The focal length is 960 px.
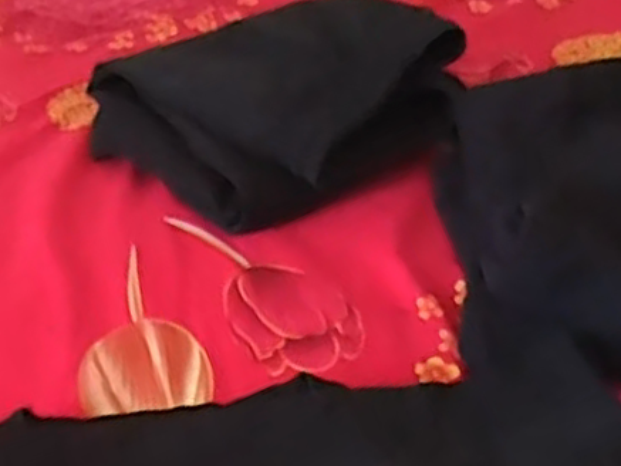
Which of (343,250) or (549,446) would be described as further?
(343,250)

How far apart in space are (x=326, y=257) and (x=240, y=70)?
21.1cm

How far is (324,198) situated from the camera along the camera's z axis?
2.668 feet

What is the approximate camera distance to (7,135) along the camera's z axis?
89.4 centimetres

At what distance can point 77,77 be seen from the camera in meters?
1.007

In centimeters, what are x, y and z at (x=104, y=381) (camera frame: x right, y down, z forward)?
(-14.3, 10.3, 66.3)

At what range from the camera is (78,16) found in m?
1.163

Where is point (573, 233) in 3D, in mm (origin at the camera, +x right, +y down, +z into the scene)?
(195, 0, 718)

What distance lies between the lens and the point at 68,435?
0.596 m

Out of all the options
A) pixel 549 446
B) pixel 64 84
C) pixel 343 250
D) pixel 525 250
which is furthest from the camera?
pixel 64 84

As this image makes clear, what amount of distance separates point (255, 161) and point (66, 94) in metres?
0.263

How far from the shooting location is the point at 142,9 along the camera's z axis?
3.875 feet

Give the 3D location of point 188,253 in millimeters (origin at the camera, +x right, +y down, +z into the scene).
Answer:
(-100, 17, 780)

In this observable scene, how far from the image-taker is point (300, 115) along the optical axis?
837 millimetres

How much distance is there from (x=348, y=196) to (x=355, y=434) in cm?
26.5

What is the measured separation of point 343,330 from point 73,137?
34.4cm

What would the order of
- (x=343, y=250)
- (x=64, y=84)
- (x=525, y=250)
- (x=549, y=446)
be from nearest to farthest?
(x=549, y=446) < (x=525, y=250) < (x=343, y=250) < (x=64, y=84)

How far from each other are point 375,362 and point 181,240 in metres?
0.197

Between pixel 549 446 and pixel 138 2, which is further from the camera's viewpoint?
pixel 138 2

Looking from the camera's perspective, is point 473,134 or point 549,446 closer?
point 549,446

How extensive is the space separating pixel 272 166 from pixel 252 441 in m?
0.280

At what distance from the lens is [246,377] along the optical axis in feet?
2.228

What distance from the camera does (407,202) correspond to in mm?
849
